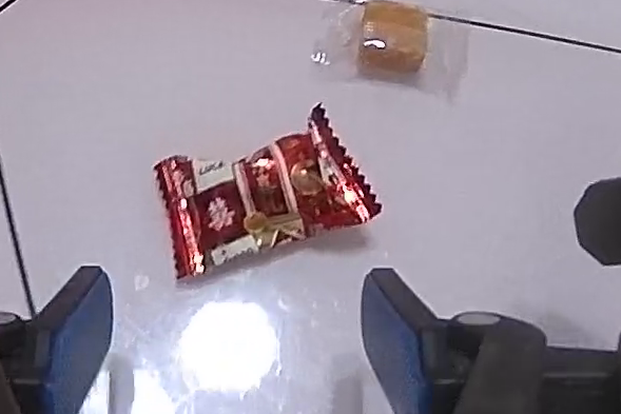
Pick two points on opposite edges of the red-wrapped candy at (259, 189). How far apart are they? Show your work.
Physical size ≈ 5.1 cm
Endpoints: (168, 218), (352, 161)
Size in pixels = √((352 − 168)² + (218 − 161)²) = 193 px
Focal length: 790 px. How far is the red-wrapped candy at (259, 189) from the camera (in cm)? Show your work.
Distance from the camera = focal length × physical size ÷ size in pixels = 790 × 5.1 ÷ 193 = 20.9 cm
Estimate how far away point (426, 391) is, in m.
0.098
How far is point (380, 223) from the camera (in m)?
0.217
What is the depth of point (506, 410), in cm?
7.6
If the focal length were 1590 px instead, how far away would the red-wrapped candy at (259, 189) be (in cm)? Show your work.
Distance from the camera = focal length × physical size ÷ size in pixels = 1590 × 5.1 ÷ 193 = 42.0 cm
